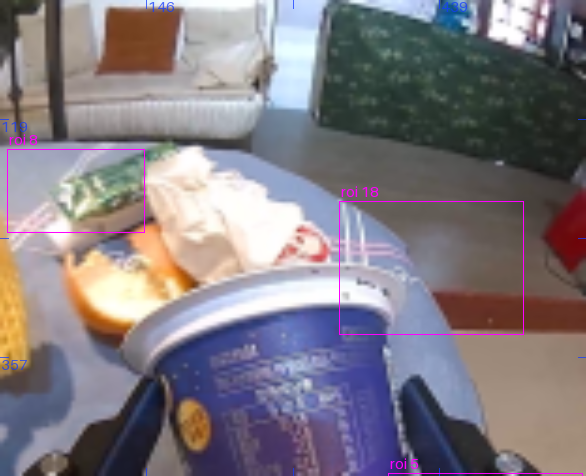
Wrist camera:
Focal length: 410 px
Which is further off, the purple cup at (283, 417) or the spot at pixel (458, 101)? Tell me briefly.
The farther one is the spot at pixel (458, 101).

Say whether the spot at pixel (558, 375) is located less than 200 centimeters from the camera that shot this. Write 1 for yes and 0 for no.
1

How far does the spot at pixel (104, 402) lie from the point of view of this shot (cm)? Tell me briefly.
I'd say 19.6 centimeters.

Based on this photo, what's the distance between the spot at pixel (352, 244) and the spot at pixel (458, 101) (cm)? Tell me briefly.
That's roughly 208.4 centimeters.

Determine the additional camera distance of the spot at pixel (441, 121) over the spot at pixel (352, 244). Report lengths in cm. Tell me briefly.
178.6 centimeters, approximately.

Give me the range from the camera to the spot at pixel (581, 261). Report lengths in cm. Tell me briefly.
I'd estimate 126.6 centimeters.

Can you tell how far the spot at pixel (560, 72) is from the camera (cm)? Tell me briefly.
Depth: 192.5 centimeters.

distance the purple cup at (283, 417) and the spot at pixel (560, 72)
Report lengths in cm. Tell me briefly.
Best guess: 268.3 centimeters.

